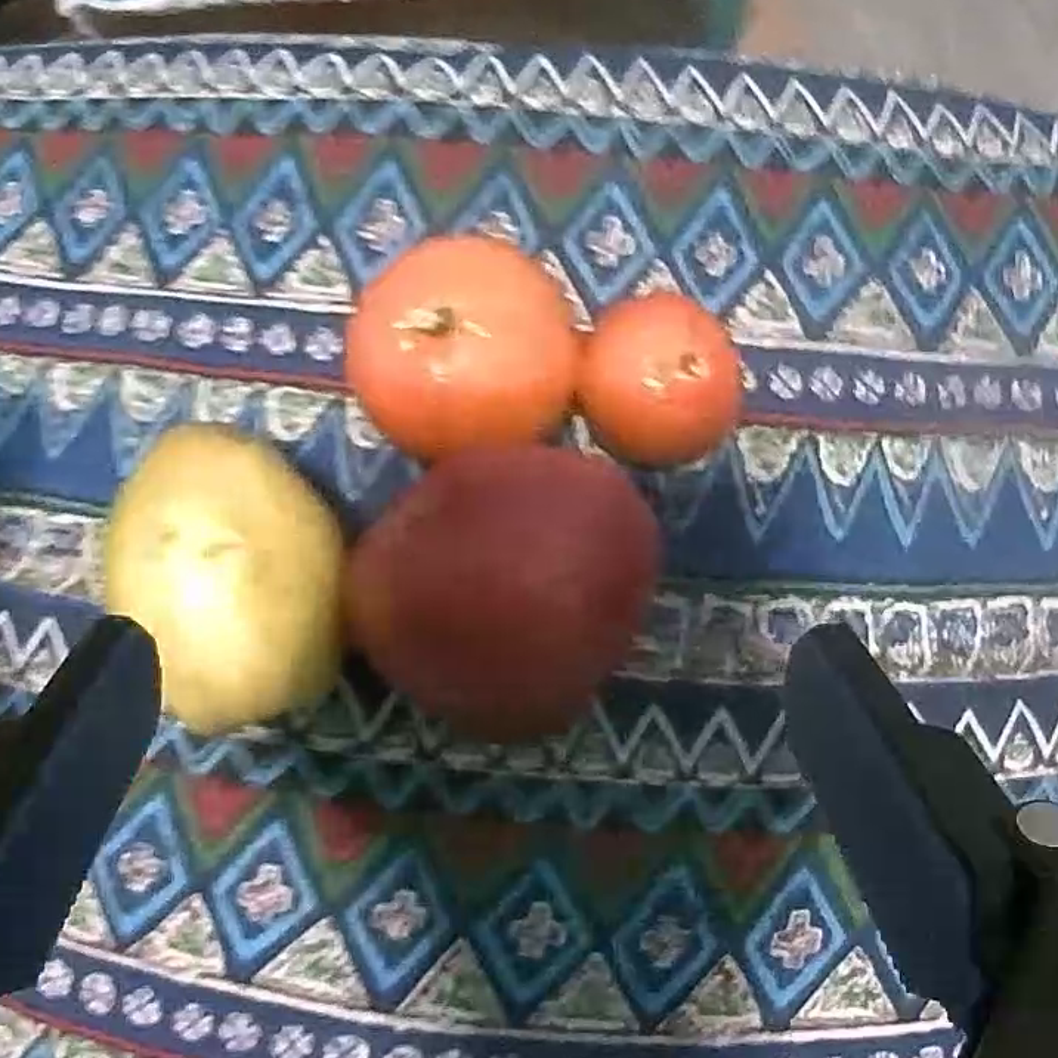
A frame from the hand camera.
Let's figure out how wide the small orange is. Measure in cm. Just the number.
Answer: 4.5
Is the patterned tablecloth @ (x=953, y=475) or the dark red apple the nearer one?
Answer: dark red apple
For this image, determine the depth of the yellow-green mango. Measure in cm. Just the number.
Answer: 20.1
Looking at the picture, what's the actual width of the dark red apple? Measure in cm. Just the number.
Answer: 7.2
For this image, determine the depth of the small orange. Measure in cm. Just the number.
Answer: 23.2
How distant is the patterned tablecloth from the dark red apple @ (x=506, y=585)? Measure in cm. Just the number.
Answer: 15.7
